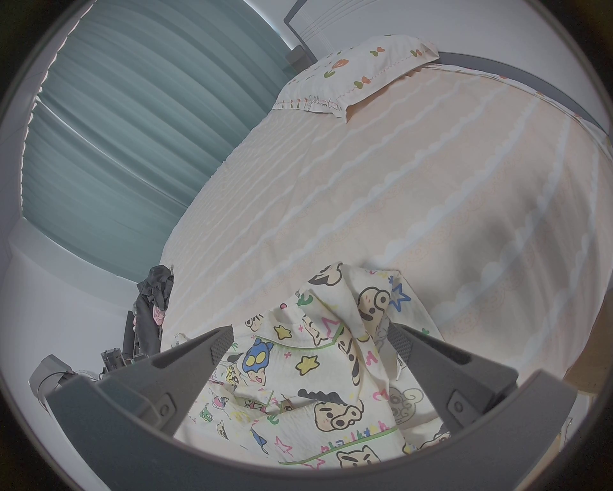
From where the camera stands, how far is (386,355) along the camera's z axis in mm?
124

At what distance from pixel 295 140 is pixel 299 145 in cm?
4.8

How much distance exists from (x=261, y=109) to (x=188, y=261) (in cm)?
133.9

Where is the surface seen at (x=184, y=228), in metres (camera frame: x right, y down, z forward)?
(-0.787, -0.117, 0.916)

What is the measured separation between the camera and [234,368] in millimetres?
165

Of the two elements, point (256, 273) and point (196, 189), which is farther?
point (196, 189)

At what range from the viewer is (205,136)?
1091 mm

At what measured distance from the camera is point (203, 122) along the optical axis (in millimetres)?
1009

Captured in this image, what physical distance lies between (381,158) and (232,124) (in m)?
1.46

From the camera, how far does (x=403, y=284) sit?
0.14 m

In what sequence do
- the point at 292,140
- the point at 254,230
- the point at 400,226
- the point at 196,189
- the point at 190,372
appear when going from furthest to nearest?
the point at 196,189 → the point at 292,140 → the point at 254,230 → the point at 400,226 → the point at 190,372

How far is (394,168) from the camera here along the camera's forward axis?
0.20 meters

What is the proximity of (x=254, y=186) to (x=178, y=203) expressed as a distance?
1.50 meters

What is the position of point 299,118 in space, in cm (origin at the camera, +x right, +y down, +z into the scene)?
(-2.2, -43.9, 48.3)

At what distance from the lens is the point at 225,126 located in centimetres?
110.4

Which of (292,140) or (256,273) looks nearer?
(256,273)

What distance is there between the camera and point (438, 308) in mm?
113

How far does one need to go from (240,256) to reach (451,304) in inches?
13.32

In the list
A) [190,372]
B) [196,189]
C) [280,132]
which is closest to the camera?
[190,372]

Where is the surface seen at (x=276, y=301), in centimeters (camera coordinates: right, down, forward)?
(-4.2, 7.7, 22.5)

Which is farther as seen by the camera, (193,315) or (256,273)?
(193,315)

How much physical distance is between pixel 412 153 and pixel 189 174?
1.70 m

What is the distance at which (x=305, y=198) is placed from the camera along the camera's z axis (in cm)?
27.7
